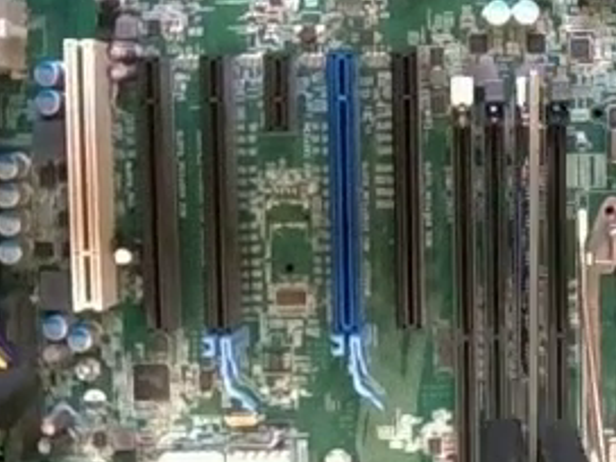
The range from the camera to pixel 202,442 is 30.8 cm.
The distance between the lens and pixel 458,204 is 28.8 cm.
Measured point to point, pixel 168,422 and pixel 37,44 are 13.1 cm apart.
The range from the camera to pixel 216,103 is 28.9 cm.
